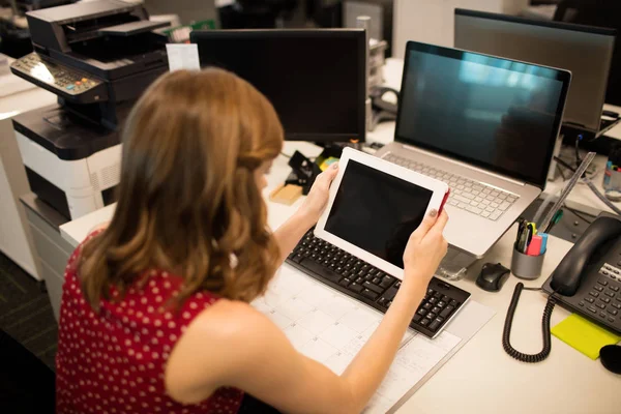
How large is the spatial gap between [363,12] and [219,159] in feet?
11.6

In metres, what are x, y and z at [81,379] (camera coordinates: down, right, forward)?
(0.28, -0.37, 0.91)

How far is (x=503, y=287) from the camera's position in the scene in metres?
1.28

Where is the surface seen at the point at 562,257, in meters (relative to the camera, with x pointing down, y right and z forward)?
(0.12, 0.61, 1.36)

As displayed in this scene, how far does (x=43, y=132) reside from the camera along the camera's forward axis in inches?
71.0

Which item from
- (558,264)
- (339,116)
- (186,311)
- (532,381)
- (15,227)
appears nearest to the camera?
(186,311)

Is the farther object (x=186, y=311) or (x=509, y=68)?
(x=509, y=68)

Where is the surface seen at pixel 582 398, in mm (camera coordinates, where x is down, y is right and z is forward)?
(345, 488, 1005)

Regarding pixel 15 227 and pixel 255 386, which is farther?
pixel 15 227

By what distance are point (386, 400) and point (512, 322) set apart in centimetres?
35

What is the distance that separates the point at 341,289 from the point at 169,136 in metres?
0.62

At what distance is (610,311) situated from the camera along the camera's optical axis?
1137mm

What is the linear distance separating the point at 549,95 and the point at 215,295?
36.5 inches

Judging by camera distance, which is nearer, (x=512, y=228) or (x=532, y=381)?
(x=532, y=381)

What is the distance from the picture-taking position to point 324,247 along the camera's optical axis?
1.36m

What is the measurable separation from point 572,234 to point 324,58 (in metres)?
0.84

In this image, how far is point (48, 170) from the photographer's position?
184 centimetres

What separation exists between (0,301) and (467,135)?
2054 mm

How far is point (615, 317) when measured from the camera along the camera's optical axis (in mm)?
1123

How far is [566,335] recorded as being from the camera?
113cm

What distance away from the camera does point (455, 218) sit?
1342mm

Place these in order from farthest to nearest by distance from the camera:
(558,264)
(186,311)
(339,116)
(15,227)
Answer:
(15,227), (339,116), (558,264), (186,311)

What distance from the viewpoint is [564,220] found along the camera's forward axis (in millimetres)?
1589
